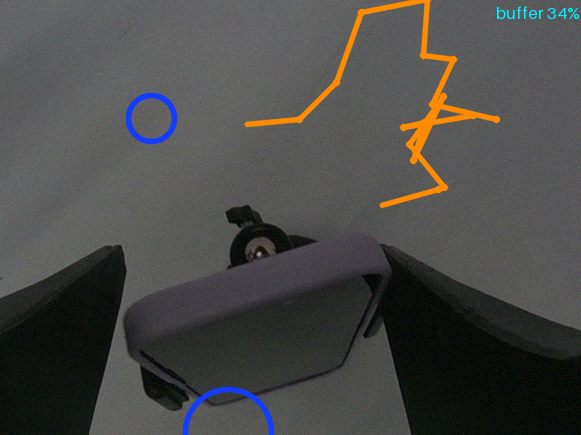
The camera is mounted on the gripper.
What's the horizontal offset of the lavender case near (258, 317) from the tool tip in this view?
3 millimeters right

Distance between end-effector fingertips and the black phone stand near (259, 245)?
39 millimeters

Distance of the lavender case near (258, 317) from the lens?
137 millimeters

